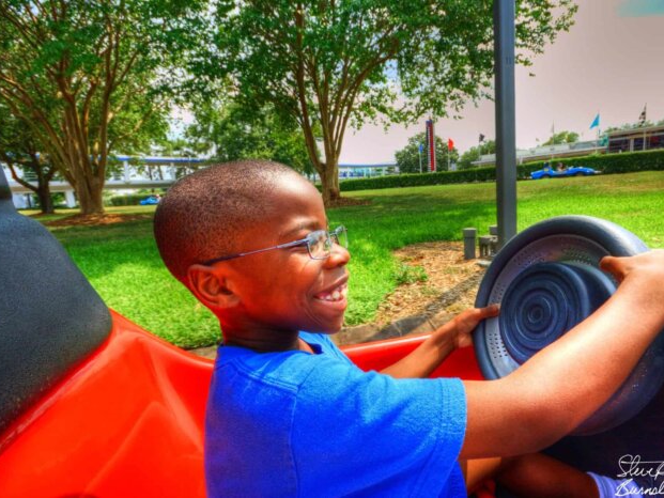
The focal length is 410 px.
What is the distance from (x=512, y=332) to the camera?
124 cm

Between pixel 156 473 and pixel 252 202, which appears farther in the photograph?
pixel 156 473

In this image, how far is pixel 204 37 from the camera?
10.9 metres

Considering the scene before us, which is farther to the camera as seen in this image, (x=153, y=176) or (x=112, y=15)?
(x=153, y=176)

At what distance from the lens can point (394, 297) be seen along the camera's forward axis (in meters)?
3.79

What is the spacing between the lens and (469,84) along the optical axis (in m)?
13.5

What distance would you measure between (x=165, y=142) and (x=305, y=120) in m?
10.1

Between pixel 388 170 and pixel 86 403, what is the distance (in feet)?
179

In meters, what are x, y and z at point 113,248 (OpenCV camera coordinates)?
(-4.17, -0.01, 7.96)

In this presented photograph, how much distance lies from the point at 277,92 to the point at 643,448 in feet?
50.1

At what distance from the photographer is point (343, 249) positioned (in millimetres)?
977

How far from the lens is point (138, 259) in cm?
652

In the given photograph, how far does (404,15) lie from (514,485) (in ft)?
34.2

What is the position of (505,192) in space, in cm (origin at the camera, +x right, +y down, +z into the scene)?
(122, -39, 282)

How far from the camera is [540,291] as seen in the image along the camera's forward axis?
1.15 m

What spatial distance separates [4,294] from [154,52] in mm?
13750

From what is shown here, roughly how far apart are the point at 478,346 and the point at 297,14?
41.0 ft

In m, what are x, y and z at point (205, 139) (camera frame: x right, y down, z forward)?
(-12.55, -10.93, 41.16)

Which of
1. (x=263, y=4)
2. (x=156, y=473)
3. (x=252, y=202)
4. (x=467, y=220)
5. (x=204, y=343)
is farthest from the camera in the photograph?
(x=263, y=4)

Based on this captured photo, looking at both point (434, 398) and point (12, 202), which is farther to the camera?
point (12, 202)

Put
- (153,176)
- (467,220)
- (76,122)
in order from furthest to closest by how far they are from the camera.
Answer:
(153,176), (76,122), (467,220)

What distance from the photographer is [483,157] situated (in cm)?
4085

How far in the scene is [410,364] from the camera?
135cm
